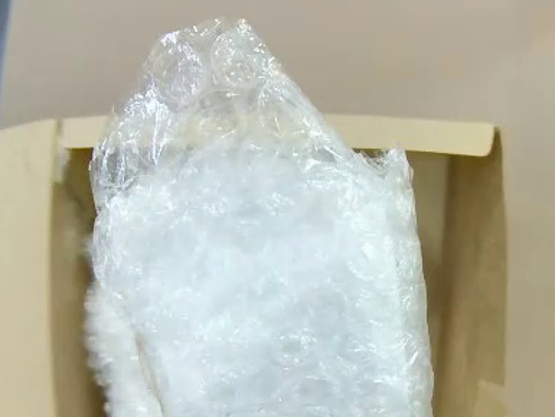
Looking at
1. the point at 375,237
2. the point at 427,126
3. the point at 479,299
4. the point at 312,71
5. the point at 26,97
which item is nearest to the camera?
the point at 375,237

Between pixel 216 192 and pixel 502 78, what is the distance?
244 millimetres

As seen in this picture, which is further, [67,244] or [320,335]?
[67,244]

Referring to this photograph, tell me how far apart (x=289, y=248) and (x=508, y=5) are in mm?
267

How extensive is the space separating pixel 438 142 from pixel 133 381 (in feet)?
0.557

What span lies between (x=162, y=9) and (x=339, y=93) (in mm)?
122

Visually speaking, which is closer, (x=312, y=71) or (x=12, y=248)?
(x=12, y=248)

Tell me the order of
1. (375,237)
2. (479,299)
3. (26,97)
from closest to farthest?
(375,237) < (479,299) < (26,97)

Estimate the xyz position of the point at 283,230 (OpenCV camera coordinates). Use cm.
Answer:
(0.1, 0.4, 9.1)

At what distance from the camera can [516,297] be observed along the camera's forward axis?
0.273 m

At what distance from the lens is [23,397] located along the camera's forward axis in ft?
0.697

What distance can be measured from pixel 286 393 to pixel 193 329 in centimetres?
2.1

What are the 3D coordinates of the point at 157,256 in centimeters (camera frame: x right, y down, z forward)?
(-2.2, 0.8, 9.5)

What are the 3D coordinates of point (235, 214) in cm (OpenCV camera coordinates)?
(-0.7, 0.1, 9.2)

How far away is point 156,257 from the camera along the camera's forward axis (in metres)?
0.095

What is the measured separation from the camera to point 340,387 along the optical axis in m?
0.093

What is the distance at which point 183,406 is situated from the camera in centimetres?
9.6

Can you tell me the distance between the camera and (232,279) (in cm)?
9.3

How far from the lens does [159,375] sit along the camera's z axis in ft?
0.318

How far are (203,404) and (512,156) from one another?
24.4 cm

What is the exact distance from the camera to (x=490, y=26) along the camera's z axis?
28.1 cm

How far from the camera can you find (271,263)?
0.301ft

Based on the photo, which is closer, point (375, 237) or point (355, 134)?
point (375, 237)
